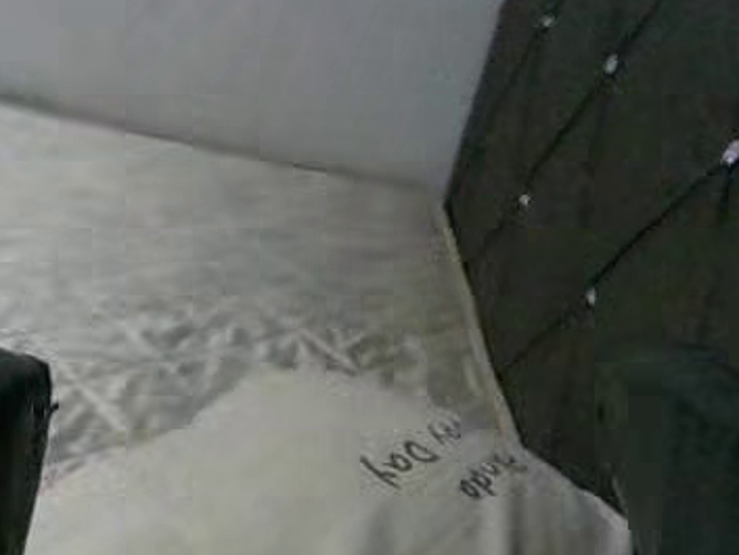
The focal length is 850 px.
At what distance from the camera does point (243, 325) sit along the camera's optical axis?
923mm

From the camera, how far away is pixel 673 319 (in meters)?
0.62

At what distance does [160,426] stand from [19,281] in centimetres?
27.4

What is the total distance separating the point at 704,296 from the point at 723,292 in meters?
0.02

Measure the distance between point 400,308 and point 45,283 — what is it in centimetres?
41.9

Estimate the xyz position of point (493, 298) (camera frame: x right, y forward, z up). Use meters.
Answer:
(0.142, 1.024, -0.026)

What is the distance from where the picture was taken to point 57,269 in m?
0.93

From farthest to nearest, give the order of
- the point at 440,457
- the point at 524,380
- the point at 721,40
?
the point at 524,380, the point at 721,40, the point at 440,457

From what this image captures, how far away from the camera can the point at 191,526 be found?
41.6 cm

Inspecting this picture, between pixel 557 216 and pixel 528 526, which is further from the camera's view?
pixel 557 216

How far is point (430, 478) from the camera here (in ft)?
1.64

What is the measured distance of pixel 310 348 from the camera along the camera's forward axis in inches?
35.99

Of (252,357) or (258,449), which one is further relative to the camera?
(252,357)

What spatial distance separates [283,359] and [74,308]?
0.23m

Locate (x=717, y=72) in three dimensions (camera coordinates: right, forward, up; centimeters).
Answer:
(24.6, 65.4, 14.6)

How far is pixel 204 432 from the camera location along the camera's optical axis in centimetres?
52.5

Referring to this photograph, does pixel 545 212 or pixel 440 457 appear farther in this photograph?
pixel 545 212

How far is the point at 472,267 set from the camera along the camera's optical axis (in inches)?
44.63

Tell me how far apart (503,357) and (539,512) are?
0.42 meters

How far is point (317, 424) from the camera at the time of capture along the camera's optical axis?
1.758 ft

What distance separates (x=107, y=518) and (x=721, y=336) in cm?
38.9

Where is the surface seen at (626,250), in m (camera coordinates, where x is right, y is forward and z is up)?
(0.205, 0.719, 0.021)

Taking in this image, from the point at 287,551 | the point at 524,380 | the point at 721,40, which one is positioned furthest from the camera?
the point at 524,380
